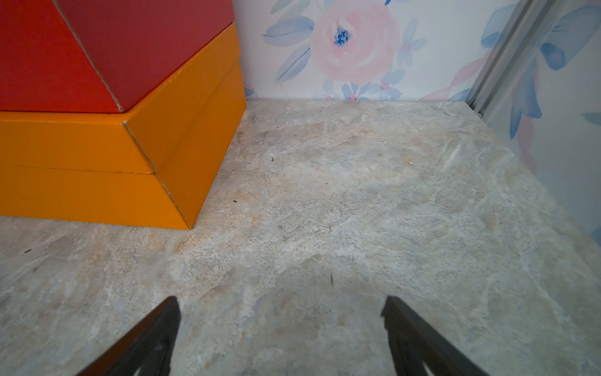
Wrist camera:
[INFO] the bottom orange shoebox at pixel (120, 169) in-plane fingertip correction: 12.5 centimetres left, then 3.0 centimetres up
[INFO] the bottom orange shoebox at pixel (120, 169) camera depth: 15.6 centimetres
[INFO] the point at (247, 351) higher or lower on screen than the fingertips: lower
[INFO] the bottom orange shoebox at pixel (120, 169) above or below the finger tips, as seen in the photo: above
